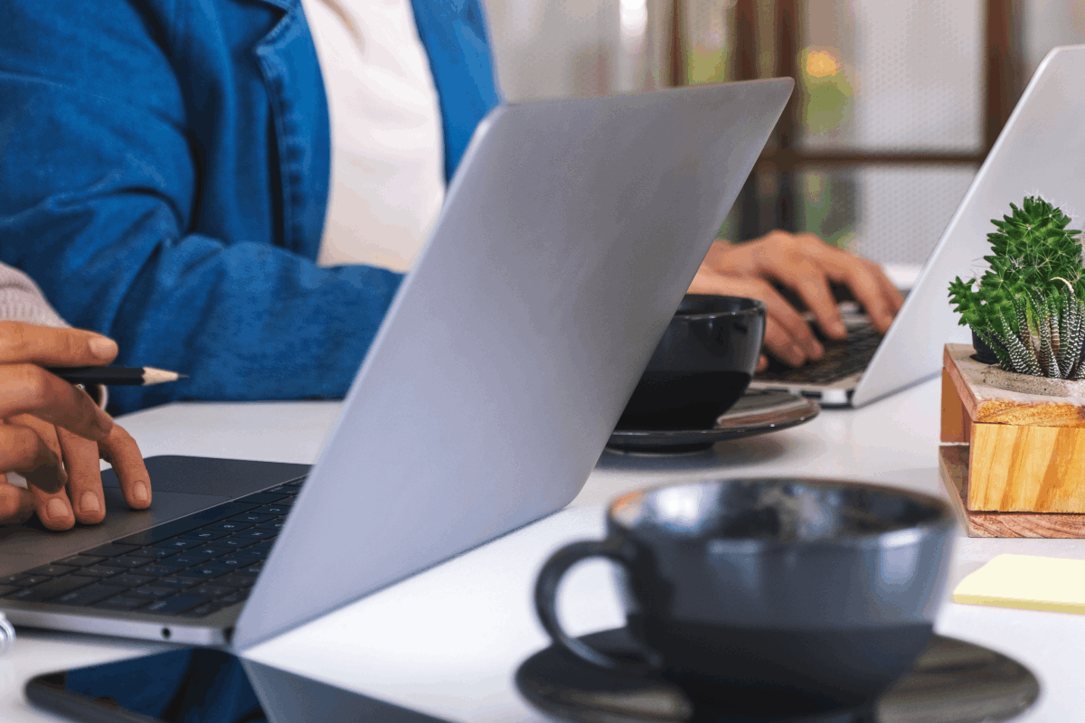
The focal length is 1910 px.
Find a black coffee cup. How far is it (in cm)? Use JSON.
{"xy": [768, 587], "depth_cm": 49.4}
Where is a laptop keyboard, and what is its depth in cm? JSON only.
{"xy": [163, 563], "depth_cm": 68.7}
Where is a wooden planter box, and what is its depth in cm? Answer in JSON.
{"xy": [1051, 456], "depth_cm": 74.9}
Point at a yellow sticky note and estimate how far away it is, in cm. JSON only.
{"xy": [1076, 587], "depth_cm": 66.8}
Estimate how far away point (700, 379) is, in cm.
88.7
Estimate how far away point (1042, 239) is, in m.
0.780
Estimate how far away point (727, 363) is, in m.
0.894
